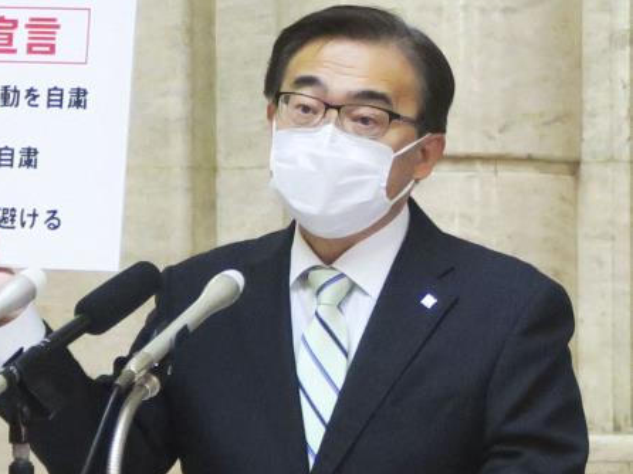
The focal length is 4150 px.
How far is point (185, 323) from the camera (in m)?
6.293
